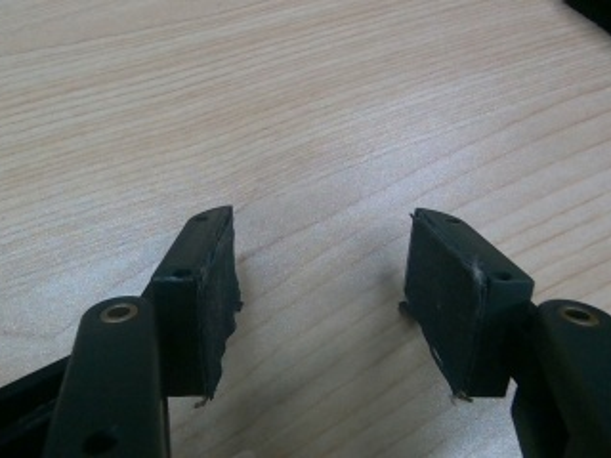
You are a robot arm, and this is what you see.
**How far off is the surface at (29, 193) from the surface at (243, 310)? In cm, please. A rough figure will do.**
About 7 centimetres, straight-line.

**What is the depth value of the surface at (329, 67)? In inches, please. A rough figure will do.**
6 inches.

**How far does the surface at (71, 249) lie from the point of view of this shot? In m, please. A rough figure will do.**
It's about 0.11 metres away.

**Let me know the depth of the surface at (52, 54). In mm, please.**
Its depth is about 139 millimetres.

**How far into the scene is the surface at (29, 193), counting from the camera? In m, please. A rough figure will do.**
It's 0.12 metres away.

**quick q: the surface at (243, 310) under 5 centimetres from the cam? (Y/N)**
N

